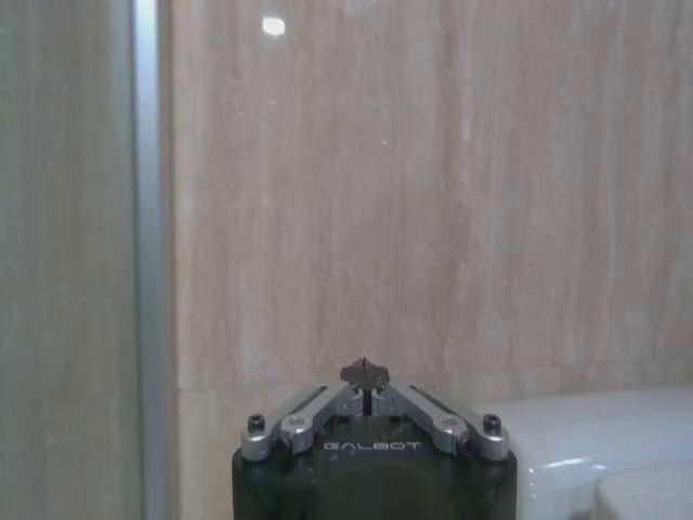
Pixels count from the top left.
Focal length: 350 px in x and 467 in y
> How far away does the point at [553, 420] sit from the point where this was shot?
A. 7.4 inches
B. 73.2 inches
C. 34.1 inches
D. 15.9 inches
D
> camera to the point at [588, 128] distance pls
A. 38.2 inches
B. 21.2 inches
B
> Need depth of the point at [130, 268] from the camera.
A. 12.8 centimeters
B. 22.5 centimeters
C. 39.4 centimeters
C
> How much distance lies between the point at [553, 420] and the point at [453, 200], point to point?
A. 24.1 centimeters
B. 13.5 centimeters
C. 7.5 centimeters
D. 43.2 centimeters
A
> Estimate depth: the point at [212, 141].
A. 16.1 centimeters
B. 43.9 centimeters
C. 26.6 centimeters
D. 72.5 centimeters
B
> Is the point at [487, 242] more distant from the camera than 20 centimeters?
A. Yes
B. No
A
